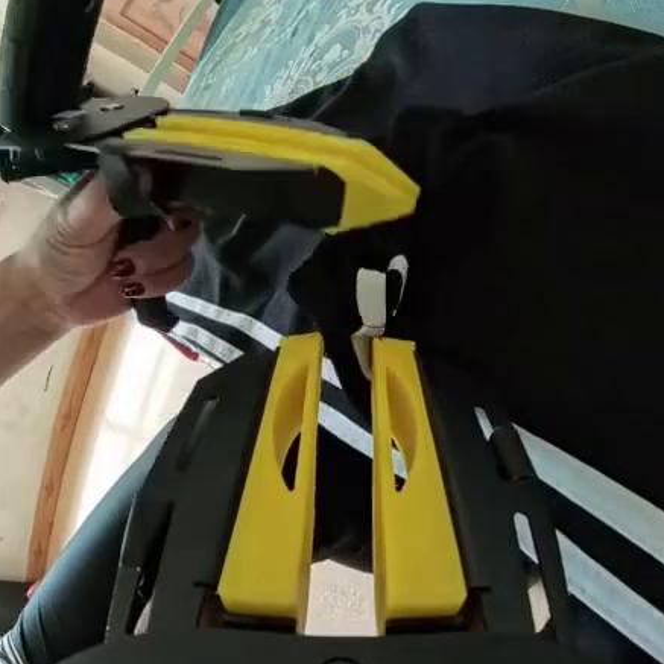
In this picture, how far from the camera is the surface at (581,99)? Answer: 0.156 m from the camera.
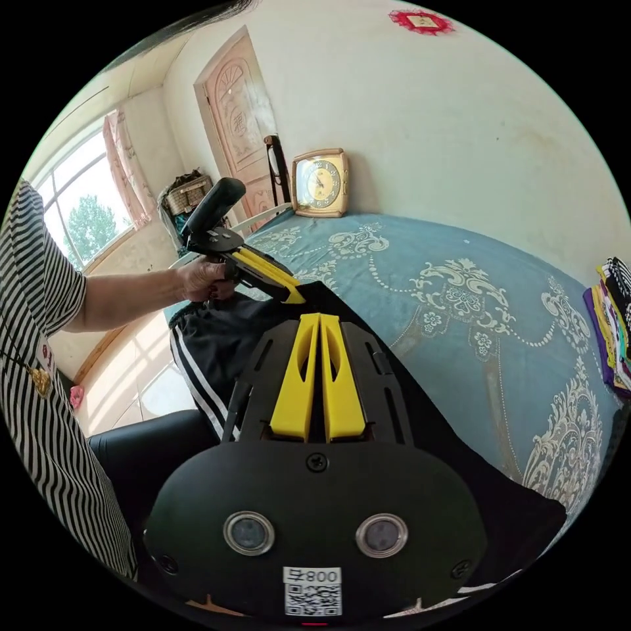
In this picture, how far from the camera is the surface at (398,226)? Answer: 0.675 m from the camera.
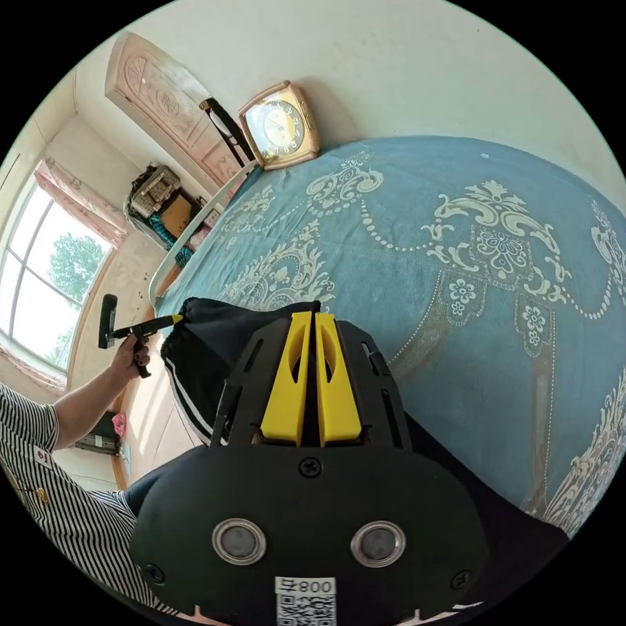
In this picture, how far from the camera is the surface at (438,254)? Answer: 0.259 m from the camera.
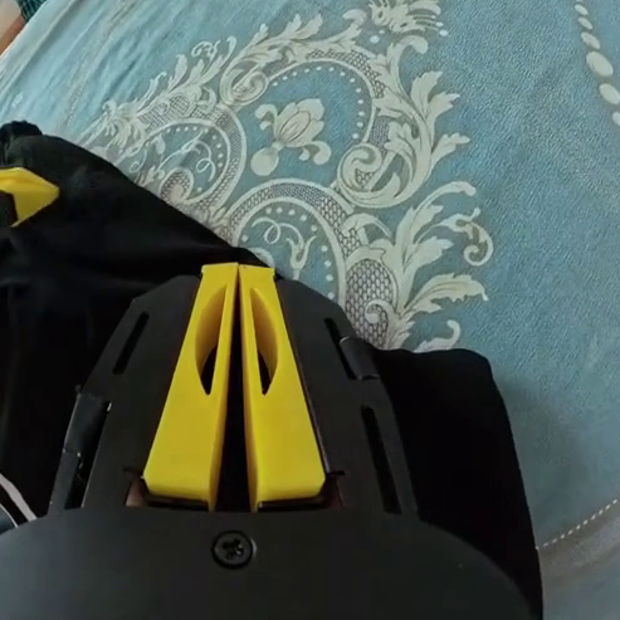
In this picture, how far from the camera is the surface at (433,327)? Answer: 0.174 m from the camera.
